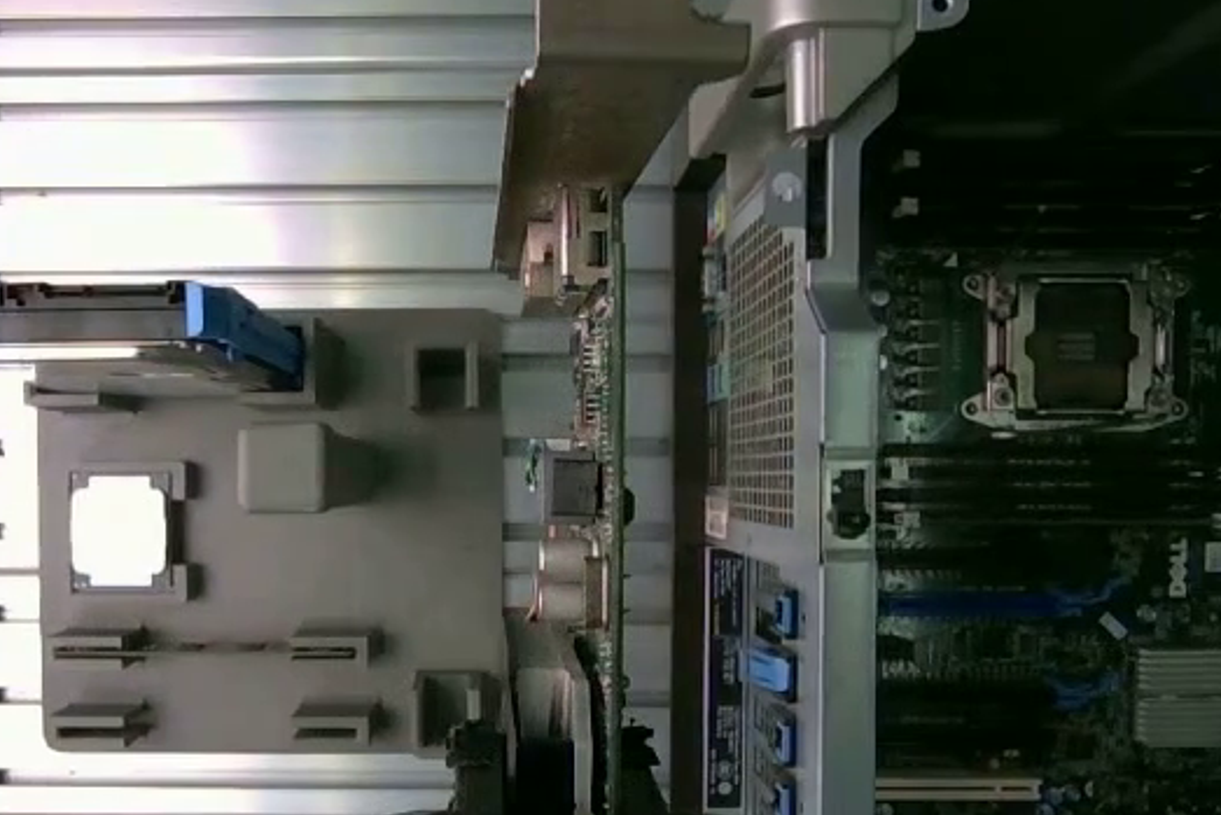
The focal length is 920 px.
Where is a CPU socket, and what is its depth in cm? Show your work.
Position in the image: (1075, 332)
Edge pixels: (986, 346), (1170, 346)
Size in the image = 1170 − 986 = 184 px
Real size ≈ 8.3 cm
Distance = focal length × real size ÷ size in the image = 920 × 8.3 ÷ 184 = 41.5 cm
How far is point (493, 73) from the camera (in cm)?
42.9
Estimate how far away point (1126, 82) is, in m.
0.351
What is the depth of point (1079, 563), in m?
0.412
